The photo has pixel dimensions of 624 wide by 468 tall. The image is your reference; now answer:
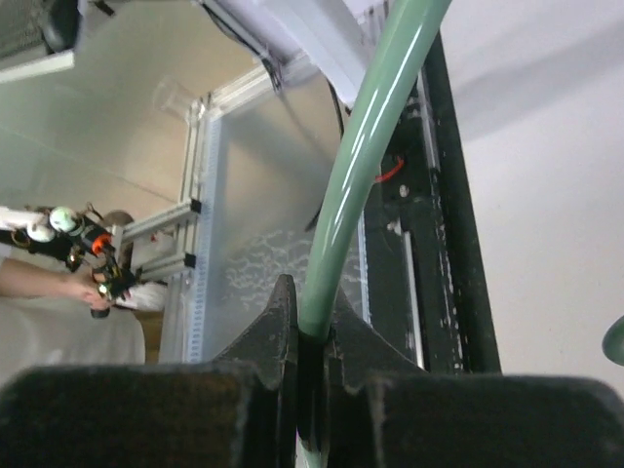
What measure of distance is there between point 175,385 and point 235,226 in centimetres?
79.2

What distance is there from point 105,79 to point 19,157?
0.541 meters

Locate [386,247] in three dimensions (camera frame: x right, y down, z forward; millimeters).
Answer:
(106, 19, 596)

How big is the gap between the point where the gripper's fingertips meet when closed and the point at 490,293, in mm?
411

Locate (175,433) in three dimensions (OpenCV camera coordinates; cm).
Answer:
(-1.0, 1.5, 3.1)

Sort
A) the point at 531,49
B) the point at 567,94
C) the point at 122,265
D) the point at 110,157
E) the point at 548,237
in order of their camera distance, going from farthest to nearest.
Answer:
the point at 110,157 > the point at 122,265 > the point at 531,49 > the point at 567,94 > the point at 548,237

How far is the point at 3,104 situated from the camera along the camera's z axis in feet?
4.378

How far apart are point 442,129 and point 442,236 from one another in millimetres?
169

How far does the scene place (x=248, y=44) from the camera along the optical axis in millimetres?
825

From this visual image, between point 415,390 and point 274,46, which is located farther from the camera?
point 274,46

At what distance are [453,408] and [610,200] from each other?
529 mm

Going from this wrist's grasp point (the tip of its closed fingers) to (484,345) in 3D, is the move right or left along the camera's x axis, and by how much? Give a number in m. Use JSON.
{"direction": "right", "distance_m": 0.201}

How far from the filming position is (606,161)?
1.532ft

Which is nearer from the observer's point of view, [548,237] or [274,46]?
[548,237]

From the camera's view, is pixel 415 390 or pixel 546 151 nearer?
pixel 415 390

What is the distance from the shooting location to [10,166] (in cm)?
157.6

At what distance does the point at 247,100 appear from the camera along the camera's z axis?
92.7cm

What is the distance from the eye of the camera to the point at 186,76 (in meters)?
1.153

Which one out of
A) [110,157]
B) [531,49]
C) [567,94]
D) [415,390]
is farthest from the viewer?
[110,157]

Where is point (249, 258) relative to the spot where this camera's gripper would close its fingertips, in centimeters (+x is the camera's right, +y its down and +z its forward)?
(-11.3, 2.8, 61.0)

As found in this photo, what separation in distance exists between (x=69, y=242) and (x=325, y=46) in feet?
1.986

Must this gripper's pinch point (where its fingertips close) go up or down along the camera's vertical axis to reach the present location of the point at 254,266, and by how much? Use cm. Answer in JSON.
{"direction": "down", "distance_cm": 4.1}

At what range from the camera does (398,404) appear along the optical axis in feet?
0.105

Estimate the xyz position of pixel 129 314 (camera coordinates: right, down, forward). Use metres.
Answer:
(-0.424, 0.187, 0.976)

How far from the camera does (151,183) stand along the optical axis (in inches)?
68.82

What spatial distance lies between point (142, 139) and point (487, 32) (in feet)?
4.163

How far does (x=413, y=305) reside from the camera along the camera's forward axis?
546mm
